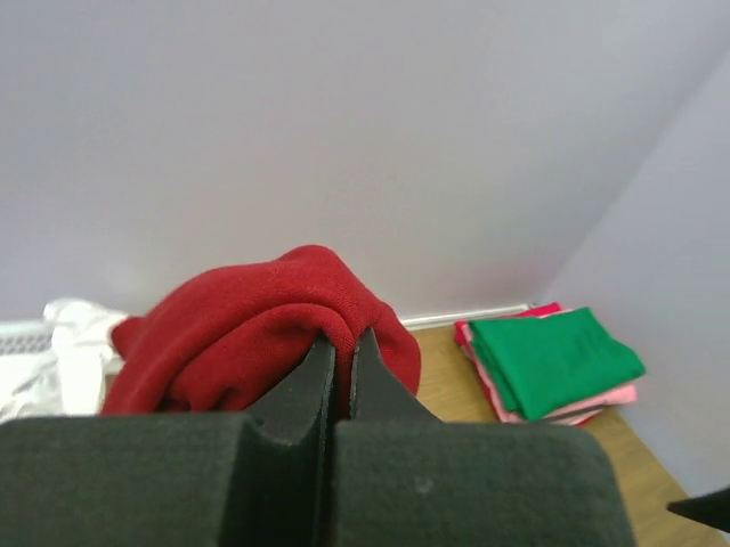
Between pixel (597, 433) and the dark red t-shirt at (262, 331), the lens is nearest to the dark red t-shirt at (262, 331).
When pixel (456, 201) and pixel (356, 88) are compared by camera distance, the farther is pixel (456, 201).
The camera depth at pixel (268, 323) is 126 mm.
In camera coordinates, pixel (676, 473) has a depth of 810 mm.
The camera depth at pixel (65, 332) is 523 mm.
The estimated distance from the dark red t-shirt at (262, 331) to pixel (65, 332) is 517 mm.
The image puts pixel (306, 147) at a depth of 546 mm.
